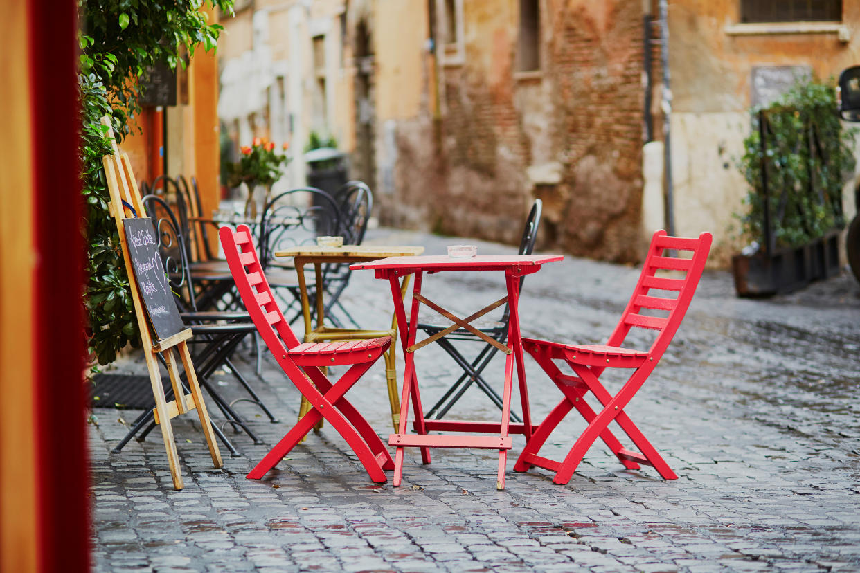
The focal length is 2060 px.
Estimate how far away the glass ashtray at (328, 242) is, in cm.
1064.6
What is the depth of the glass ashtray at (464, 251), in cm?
927.4
